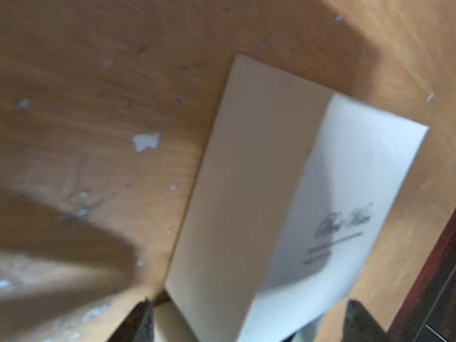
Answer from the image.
**Question:** The small white box located at (307, 160) sideways from the fingers: how far, in centimetres?
**Answer:** right: 1.7cm

**Question:** The small white box located at (307, 160) is how far from the camera, in centimetres?
**Answer:** around 7.6cm

